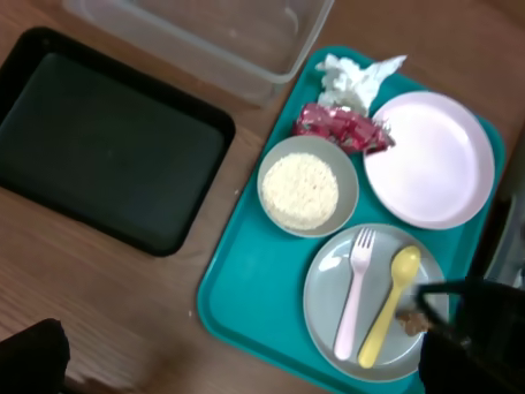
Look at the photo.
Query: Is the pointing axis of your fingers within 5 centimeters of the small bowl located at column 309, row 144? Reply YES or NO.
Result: NO.
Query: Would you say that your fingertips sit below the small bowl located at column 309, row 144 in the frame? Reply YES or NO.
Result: YES.
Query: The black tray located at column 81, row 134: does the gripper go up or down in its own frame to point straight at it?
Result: In gripper coordinates, pointing straight at the black tray located at column 81, row 134 requires the gripper to move down.
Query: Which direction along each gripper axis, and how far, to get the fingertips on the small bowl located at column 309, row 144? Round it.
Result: Shift 8 centimeters right, 6 centimeters down and 37 centimeters forward.
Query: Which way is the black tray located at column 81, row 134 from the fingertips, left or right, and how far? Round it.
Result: Should be 20 centimeters left.
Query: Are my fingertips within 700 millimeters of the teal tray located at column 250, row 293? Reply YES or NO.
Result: YES.
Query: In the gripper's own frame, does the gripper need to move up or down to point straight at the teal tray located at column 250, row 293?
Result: In the end effector's frame, the vertical direction toward the teal tray located at column 250, row 293 is down.
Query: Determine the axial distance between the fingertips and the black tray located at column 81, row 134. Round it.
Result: Still 38 centimeters.
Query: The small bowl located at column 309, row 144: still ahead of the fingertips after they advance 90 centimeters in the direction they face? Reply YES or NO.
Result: NO.
